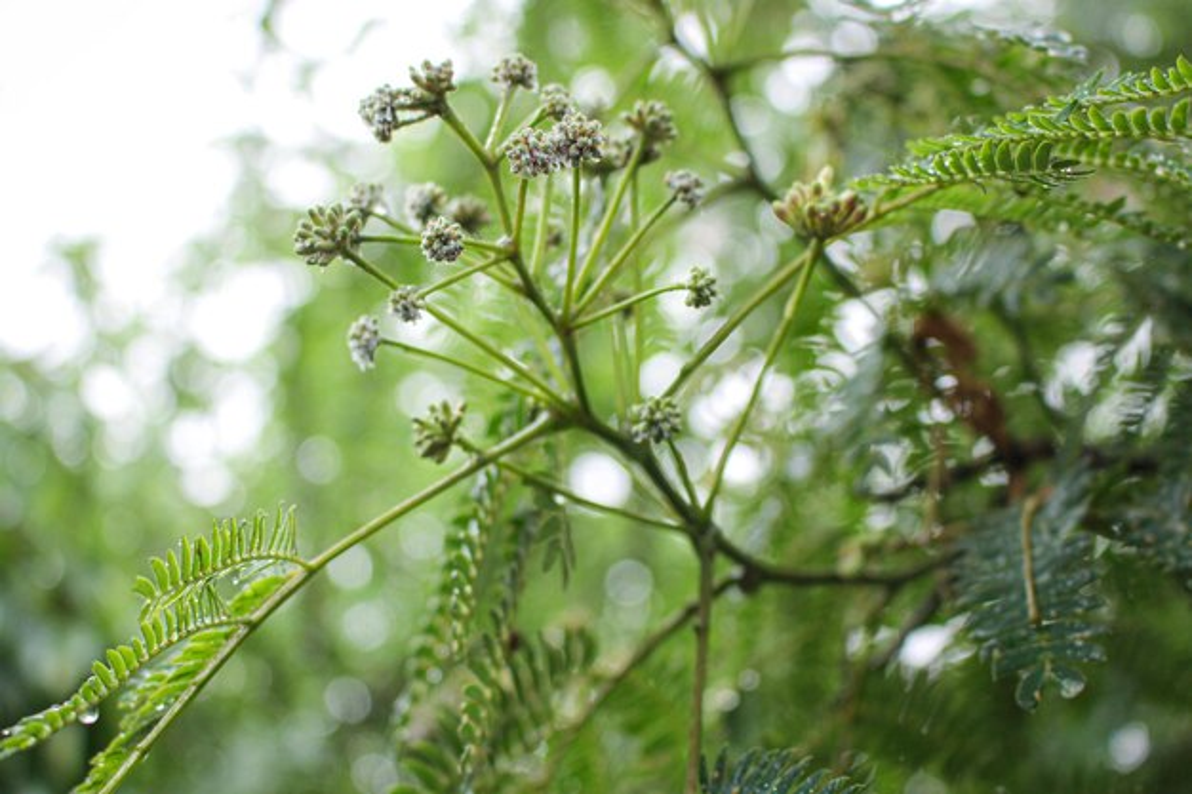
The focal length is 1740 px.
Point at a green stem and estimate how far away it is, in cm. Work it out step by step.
Position in the image: (762, 374)
Edges: (703, 513), (819, 242)
Apparent size = sqrt((819 - 703)^2 + (513 - 242)^2) = 295 px
Physical size: about 6.7 cm
Distance = focal length * physical size / apparent size = 1740 * 6.7 / 295 = 39.5 cm
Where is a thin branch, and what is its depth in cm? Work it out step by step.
Position in the image: (587, 501)
Edges: (497, 465), (684, 532)
Apparent size = sqrt((684 - 497)^2 + (532 - 465)^2) = 199 px
Physical size: about 4.6 cm
Distance = focal length * physical size / apparent size = 1740 * 4.6 / 199 = 40.2 cm
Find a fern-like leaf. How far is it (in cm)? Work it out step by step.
Position in the image: (1034, 593)
Edges: (1033, 707), (1059, 480)
Apparent size = sqrt((1059 - 1033)^2 + (707 - 480)^2) = 228 px
Physical size: about 5.3 cm
Distance = focal length * physical size / apparent size = 1740 * 5.3 / 228 = 40.4 cm
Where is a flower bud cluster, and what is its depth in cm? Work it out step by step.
Position in the image: (408, 99)
Edges: (368, 124), (454, 71)
Apparent size = sqrt((454 - 368)^2 + (124 - 71)^2) = 101 px
Physical size: about 2.1 cm
Distance = focal length * physical size / apparent size = 1740 * 2.1 / 101 = 36.2 cm
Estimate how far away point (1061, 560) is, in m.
0.41
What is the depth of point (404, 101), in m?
0.37
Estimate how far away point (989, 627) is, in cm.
40.1
